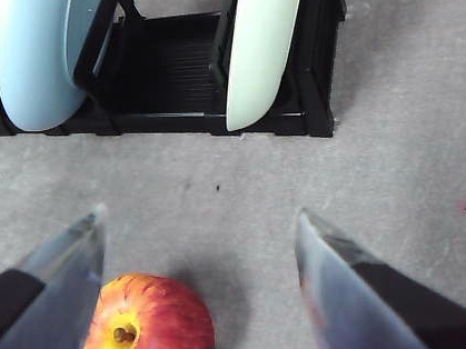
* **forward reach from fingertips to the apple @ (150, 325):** 9.2 cm
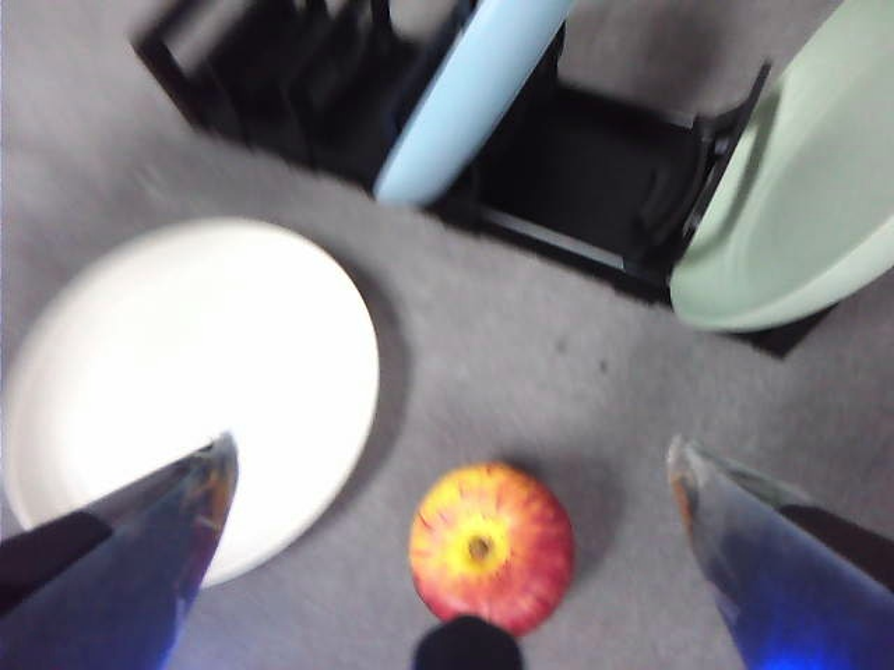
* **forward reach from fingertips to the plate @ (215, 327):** 22.6 cm
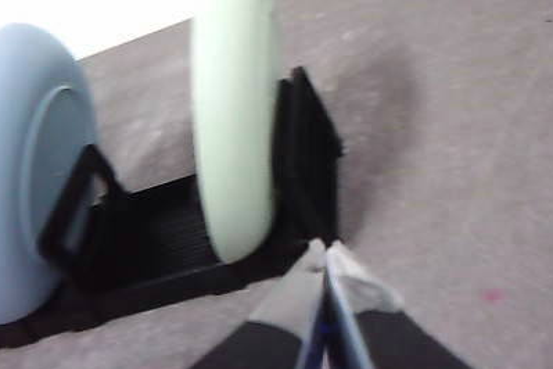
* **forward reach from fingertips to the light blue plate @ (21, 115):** 22.1 cm
